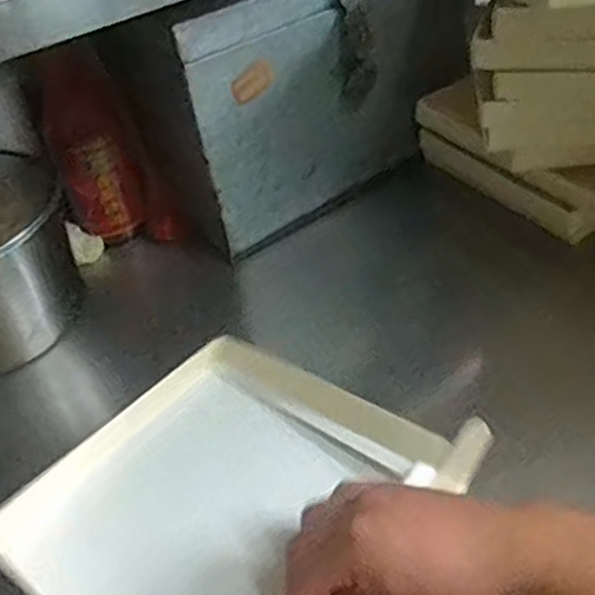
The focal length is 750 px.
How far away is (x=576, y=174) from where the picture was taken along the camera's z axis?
643 millimetres

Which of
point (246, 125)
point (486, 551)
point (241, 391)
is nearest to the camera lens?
point (486, 551)

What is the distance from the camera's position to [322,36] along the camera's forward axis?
678 millimetres

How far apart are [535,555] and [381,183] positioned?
480 millimetres

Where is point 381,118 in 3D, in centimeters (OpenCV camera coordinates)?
(8.7, -18.5, 75.6)

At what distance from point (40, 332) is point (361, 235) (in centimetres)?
35.0

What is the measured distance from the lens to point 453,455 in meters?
0.525

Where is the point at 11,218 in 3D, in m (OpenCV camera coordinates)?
(-0.270, -0.076, 0.729)

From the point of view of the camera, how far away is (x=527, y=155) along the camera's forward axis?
639 millimetres

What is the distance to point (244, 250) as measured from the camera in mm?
750

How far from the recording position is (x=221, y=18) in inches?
24.12

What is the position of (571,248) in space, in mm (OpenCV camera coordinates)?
(262, -47, 696)

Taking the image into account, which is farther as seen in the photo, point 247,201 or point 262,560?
point 247,201

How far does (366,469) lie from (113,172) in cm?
39.9

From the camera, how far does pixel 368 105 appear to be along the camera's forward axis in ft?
2.426

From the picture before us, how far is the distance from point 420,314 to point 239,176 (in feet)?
0.898

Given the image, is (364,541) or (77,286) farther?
(77,286)

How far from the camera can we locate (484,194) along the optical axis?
2.562 feet

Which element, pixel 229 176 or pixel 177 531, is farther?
pixel 229 176

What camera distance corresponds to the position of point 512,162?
65.9cm

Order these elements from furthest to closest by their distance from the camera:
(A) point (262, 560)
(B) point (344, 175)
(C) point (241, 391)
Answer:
(B) point (344, 175) → (C) point (241, 391) → (A) point (262, 560)

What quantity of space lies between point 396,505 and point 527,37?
0.367 meters

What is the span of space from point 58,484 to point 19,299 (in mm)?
203
